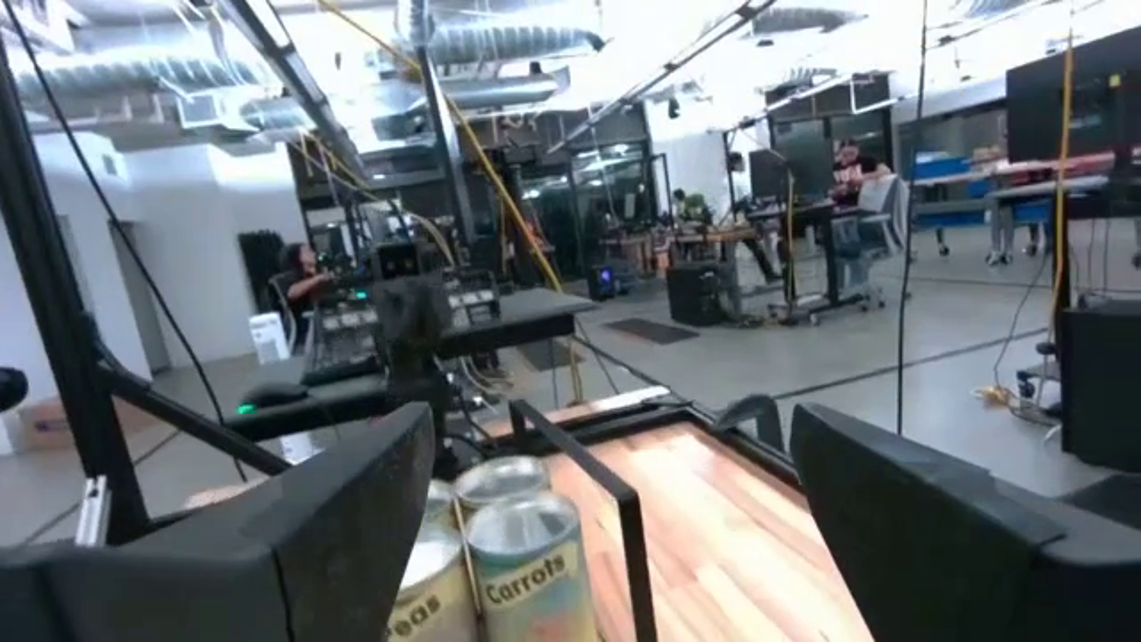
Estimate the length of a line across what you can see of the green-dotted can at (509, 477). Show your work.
True size ≈ 6.5 cm
Edges: (457, 498), (544, 465)
Apparent size = √((544 − 457)² + (498 − 465)²) = 93 px
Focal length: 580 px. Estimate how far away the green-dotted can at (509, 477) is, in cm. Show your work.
Depth = focal length × true size ÷ apparent size = 580 × 6.5 ÷ 93 = 40.5 cm
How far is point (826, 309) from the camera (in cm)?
428.4
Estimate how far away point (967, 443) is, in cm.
222.0
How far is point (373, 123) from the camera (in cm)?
482.9
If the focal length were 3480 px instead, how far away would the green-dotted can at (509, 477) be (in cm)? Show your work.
Depth = focal length × true size ÷ apparent size = 3480 × 6.5 ÷ 93 = 243.2 cm
